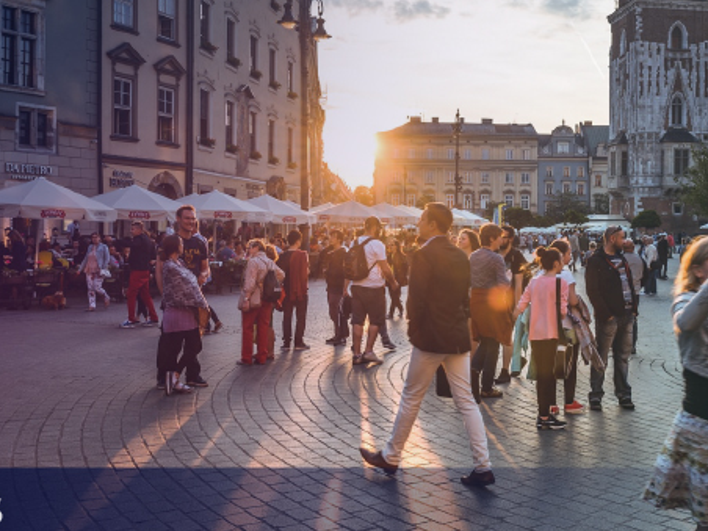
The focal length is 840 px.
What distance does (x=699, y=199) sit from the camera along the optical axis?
51.0 metres

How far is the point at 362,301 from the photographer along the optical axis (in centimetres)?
1199

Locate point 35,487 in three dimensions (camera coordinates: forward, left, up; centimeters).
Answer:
(594, 214, -150)

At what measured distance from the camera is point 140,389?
31.5 ft

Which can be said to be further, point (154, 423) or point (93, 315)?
point (93, 315)

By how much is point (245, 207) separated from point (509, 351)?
16734 mm

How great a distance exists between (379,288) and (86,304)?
10.5 metres

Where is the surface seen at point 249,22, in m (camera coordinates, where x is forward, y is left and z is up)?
(38.96, 4.72, 11.11)

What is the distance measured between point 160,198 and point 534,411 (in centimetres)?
1658

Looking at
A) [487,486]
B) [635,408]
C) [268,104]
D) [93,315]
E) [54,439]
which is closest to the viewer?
[487,486]

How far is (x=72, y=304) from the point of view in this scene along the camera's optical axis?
20.4 meters

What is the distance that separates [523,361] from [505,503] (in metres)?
4.64

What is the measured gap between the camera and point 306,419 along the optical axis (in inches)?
319

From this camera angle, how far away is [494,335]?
860 centimetres

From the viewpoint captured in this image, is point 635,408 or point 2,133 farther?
point 2,133

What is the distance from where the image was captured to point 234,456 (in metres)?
6.74

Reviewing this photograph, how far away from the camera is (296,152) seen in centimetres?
4655

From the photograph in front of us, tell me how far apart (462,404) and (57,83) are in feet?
80.8

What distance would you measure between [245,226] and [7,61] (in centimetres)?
1404

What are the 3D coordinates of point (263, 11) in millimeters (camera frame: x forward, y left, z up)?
(40854, 4281, 12190)

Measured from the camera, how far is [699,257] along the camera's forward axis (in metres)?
4.38

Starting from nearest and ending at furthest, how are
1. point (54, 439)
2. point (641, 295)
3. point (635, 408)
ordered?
point (54, 439)
point (635, 408)
point (641, 295)

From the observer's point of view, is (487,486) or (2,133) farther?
(2,133)
